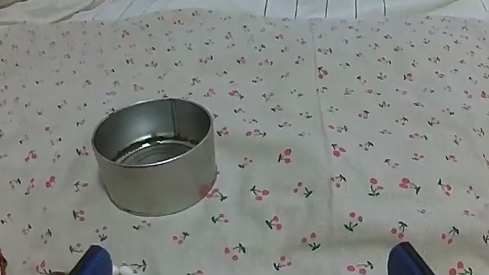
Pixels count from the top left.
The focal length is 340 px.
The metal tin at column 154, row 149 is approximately 9 cm in width.
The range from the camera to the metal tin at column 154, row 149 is 30 cm.
